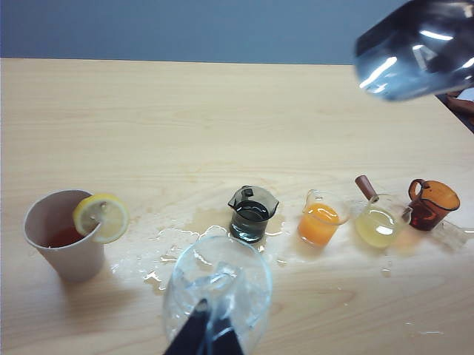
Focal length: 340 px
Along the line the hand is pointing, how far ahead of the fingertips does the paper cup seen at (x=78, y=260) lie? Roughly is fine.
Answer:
200 mm.
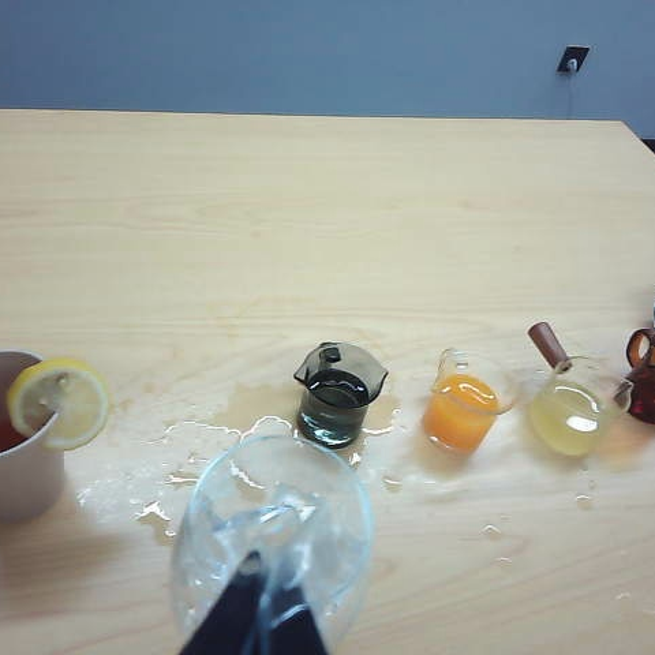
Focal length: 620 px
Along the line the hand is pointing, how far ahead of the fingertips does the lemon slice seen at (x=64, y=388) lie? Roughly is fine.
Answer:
221 mm.
